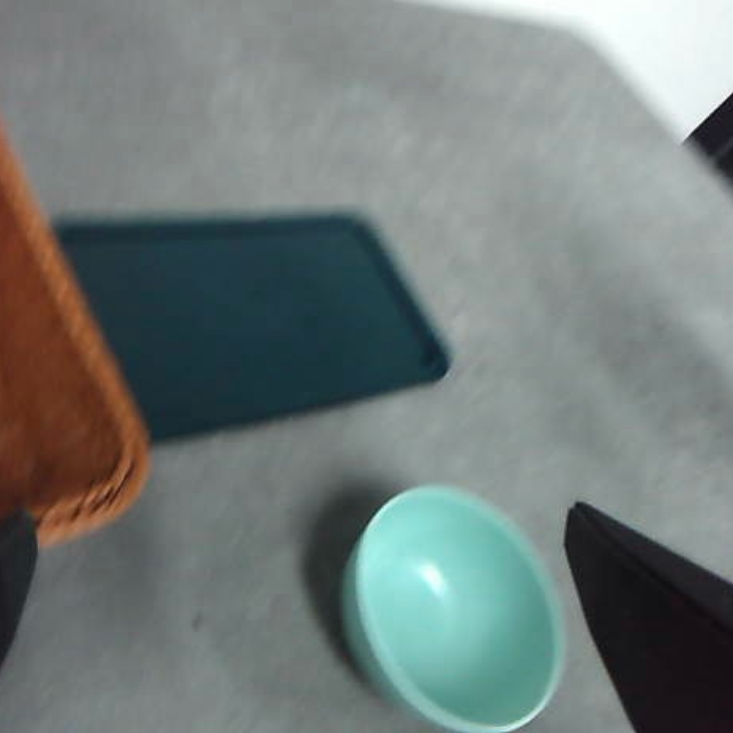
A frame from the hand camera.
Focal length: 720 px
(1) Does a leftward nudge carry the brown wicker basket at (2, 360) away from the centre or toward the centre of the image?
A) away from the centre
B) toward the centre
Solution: A
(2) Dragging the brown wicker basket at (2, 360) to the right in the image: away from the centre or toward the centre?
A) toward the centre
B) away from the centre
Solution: A
